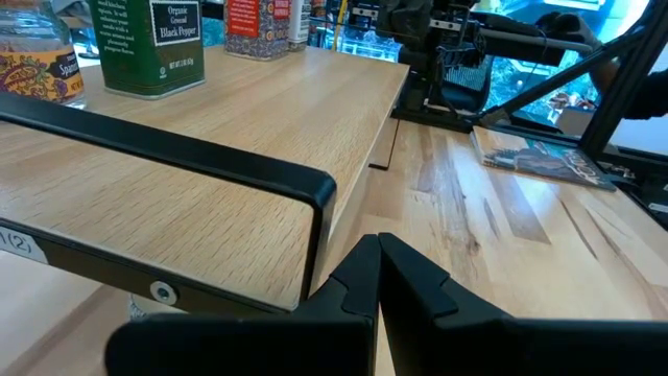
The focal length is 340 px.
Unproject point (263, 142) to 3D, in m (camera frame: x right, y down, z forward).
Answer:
(-0.038, -0.026, 0.176)

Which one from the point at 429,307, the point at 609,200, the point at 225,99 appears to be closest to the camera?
the point at 429,307

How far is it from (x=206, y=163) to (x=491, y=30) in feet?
3.820

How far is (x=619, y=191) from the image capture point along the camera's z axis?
0.573 metres

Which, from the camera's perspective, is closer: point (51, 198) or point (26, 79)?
point (51, 198)

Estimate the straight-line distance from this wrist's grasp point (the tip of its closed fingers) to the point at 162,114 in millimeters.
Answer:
139

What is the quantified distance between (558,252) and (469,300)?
402mm

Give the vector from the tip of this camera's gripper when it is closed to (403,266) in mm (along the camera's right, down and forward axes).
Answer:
(5, -2, -31)

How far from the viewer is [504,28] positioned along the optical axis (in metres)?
1.020

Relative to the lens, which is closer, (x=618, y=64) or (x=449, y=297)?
(x=449, y=297)

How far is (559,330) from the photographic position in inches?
1.34

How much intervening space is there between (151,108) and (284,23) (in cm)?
20.5

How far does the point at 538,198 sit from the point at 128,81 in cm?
52.3

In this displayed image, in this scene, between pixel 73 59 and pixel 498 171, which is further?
pixel 498 171

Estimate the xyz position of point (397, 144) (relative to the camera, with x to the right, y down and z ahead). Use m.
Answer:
(0.107, -0.083, 0.598)

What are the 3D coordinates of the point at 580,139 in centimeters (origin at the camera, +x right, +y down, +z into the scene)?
(51.5, -11.0, 70.5)

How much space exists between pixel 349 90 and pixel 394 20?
28.1 centimetres

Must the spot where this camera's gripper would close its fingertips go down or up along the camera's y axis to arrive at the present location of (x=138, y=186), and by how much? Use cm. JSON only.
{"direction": "up", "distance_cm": 2.1}

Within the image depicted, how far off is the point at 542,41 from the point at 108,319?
1.221 m

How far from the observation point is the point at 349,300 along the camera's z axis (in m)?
0.063

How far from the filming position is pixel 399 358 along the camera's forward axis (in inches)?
3.04

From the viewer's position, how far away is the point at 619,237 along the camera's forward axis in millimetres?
435

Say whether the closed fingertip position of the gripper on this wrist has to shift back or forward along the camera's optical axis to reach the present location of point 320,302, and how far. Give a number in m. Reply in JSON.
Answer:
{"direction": "back", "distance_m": 0.047}

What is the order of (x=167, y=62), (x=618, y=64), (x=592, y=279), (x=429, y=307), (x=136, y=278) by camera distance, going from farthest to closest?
(x=618, y=64) → (x=592, y=279) → (x=167, y=62) → (x=136, y=278) → (x=429, y=307)

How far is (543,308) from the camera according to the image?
307 millimetres

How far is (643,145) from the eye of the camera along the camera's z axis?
736mm

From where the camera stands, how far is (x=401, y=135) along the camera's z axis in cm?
64.5
